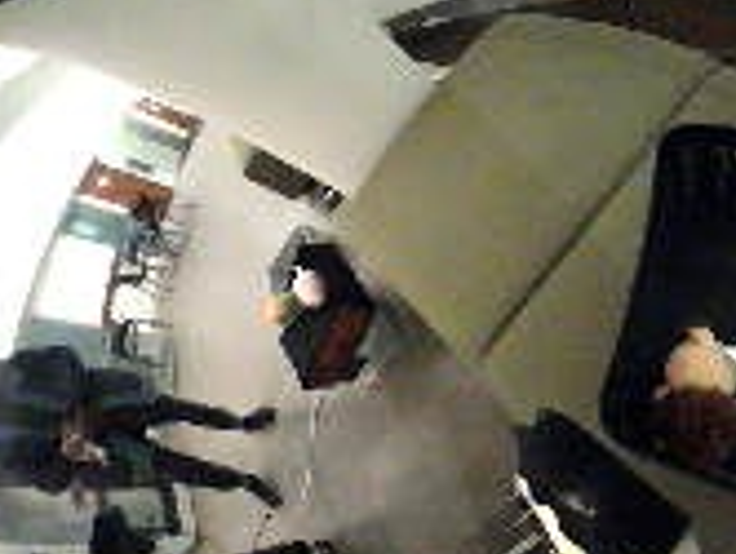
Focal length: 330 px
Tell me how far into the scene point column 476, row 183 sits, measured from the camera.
Roughly 642 millimeters.
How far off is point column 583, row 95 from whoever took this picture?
Point column 583, row 95 sits about 524 millimeters away.
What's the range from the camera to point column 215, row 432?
2463 millimeters.
